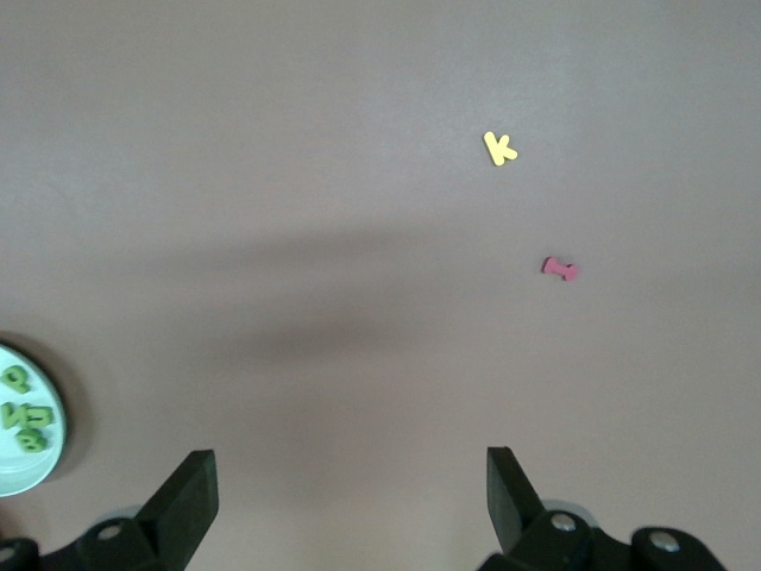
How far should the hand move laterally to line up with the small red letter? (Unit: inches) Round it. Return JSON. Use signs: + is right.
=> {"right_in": 8}
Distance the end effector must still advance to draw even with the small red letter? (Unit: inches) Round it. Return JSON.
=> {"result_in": 12}
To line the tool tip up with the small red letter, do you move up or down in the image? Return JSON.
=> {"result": "up"}
